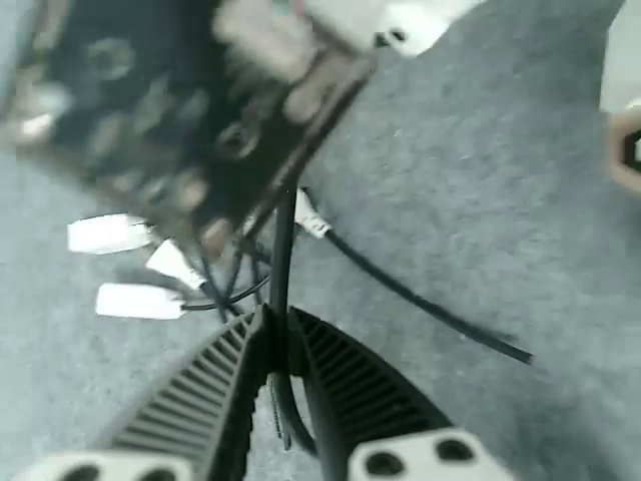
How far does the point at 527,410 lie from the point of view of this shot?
23.4 cm.

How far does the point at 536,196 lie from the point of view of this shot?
23.3 cm.

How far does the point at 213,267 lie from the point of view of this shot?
31.0 cm.

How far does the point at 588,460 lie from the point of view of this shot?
22.3 cm.

